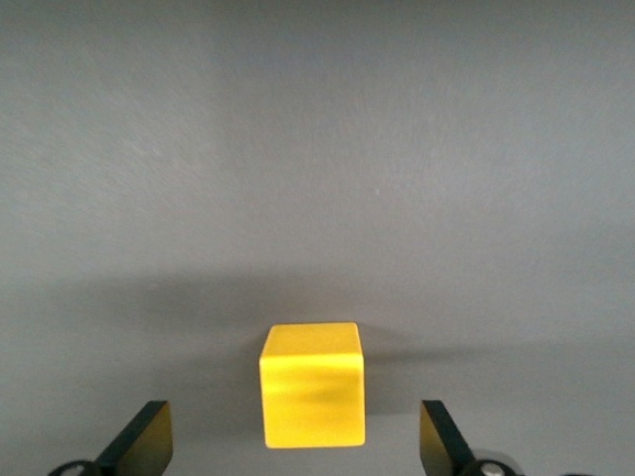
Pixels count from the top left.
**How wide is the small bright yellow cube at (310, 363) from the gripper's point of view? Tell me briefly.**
Roughly 5.0 cm.

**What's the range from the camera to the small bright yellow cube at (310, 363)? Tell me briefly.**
20.6 cm.

